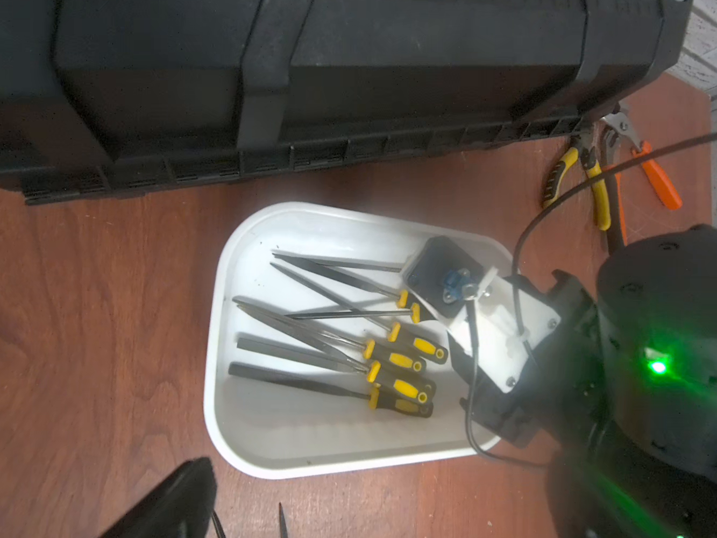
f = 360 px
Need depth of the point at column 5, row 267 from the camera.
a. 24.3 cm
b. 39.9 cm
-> a
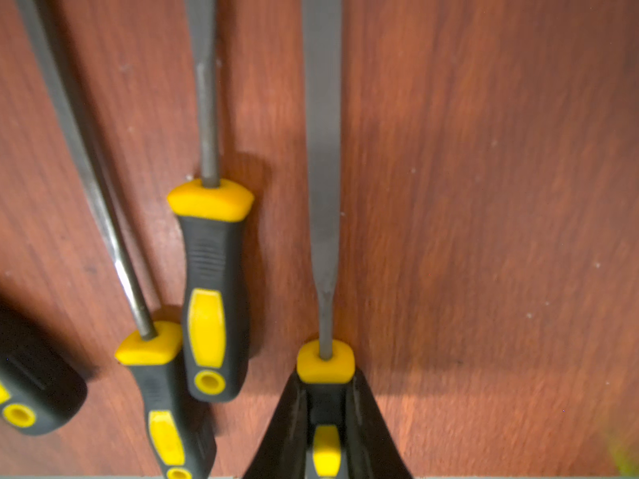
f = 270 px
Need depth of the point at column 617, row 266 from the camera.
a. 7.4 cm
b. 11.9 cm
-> a
